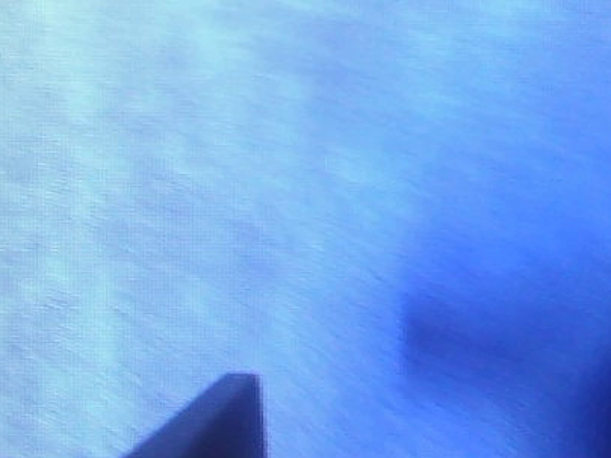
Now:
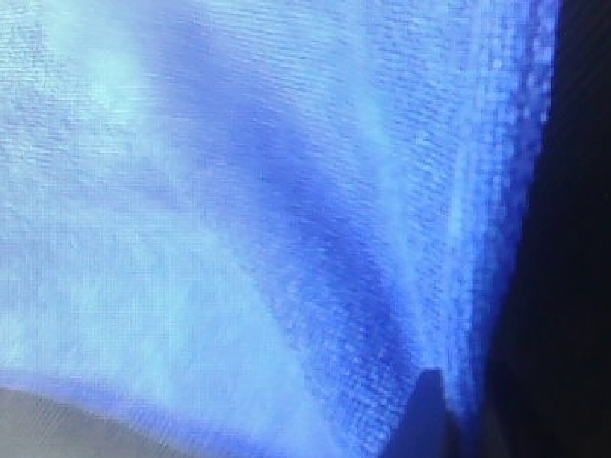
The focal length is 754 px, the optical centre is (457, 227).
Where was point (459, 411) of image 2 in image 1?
on the gripper
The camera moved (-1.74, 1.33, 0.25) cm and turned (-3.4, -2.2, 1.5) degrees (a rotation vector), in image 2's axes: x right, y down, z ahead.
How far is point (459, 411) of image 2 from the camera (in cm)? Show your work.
Same point in image 1: it moves with the camera, so can't triangulate
Depth ≈ 10.2 cm
